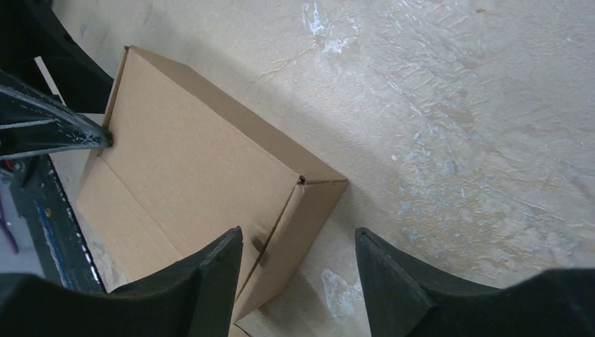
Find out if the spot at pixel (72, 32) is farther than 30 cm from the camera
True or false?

true

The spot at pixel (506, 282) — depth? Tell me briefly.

Somewhere near 14 cm.

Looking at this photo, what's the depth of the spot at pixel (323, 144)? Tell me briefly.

I'd say 19 cm.

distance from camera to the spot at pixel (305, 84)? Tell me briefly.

About 20 cm.

